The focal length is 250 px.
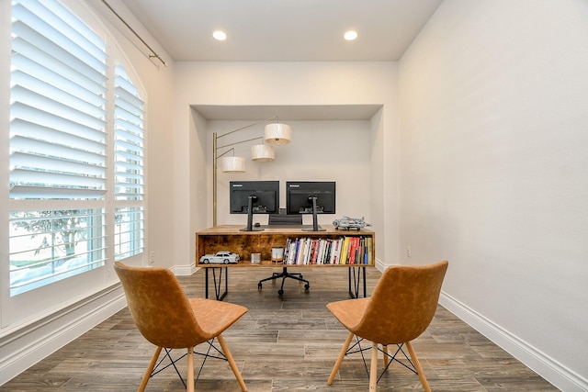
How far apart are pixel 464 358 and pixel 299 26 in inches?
136

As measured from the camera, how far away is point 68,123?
1873mm

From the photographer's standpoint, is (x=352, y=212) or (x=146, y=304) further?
(x=352, y=212)

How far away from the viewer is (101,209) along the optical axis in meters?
2.25

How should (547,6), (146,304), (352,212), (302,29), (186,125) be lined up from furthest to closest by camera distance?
(352,212), (186,125), (302,29), (547,6), (146,304)

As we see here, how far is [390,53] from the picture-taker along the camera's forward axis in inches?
137

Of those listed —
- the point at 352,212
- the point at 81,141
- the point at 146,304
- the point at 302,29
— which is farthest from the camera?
the point at 352,212

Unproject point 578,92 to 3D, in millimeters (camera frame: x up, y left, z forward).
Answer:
(556, -1524, 1347)

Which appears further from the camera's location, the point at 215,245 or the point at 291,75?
the point at 291,75

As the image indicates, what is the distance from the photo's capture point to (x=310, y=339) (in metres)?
1.96

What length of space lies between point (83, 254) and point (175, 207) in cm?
163

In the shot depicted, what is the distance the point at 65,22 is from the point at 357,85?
10.5 feet

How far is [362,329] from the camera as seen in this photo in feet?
3.98

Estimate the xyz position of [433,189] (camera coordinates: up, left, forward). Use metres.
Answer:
(0.07, -1.52, 2.75)

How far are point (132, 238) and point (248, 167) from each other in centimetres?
216

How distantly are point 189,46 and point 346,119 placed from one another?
2612mm

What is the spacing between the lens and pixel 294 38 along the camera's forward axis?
311 cm

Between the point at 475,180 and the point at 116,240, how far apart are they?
3.31 meters

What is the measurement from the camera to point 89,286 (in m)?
2.15

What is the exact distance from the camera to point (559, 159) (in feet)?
4.70

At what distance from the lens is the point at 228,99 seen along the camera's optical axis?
363cm

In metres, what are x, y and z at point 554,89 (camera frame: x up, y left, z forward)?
(0.62, -1.51, 1.46)
